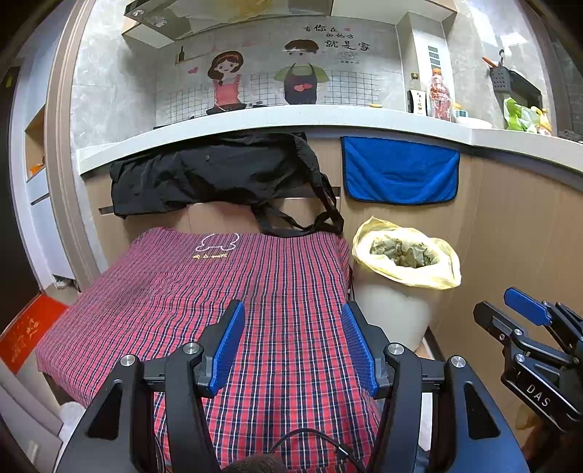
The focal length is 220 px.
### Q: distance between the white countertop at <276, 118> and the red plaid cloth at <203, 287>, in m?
around 0.41 m

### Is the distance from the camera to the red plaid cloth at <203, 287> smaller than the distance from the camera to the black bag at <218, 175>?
yep

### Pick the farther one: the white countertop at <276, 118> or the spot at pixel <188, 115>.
the spot at pixel <188, 115>

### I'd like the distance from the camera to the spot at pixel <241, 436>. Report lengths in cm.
around 16 cm

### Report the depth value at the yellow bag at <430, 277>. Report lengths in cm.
around 38 cm

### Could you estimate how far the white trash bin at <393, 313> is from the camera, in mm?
around 438 mm

